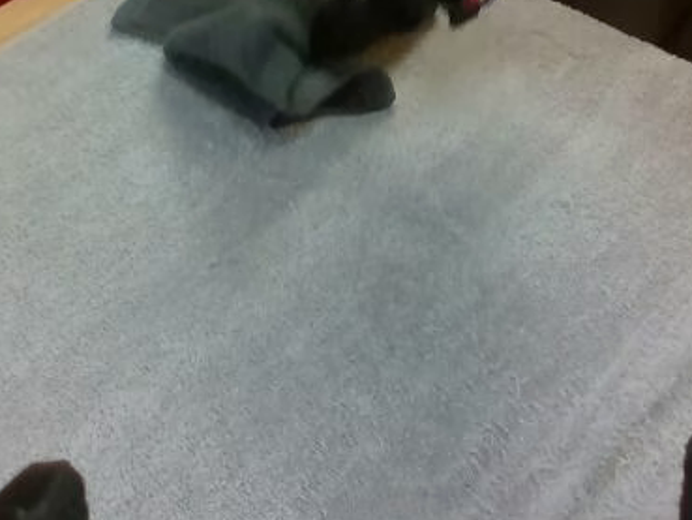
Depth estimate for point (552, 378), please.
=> around 565 millimetres
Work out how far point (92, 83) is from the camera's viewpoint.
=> around 727 millimetres
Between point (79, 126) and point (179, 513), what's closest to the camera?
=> point (179, 513)
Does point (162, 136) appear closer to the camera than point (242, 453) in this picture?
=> no
